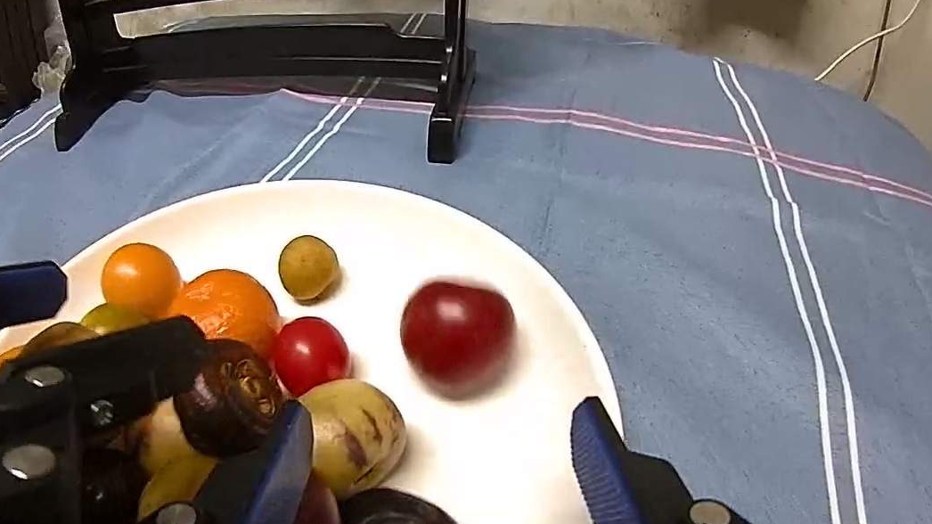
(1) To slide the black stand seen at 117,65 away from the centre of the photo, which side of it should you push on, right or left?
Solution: right
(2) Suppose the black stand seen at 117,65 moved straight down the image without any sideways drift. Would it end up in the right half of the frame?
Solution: no
